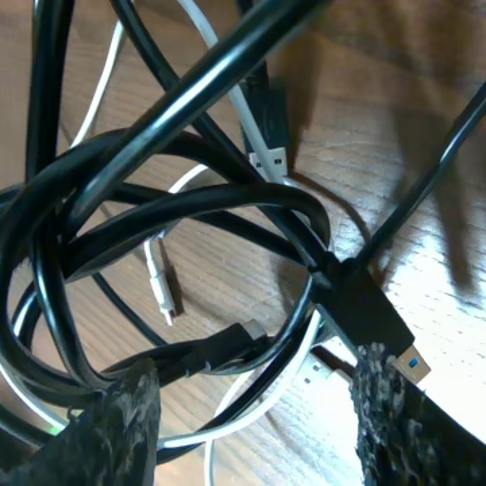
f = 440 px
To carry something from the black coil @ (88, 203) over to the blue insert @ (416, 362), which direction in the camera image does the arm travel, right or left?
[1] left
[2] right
[2]
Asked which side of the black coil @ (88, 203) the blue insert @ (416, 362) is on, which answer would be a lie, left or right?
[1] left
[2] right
[1]
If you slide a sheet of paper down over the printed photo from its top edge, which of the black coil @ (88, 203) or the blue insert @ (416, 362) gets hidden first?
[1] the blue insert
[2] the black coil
[2]
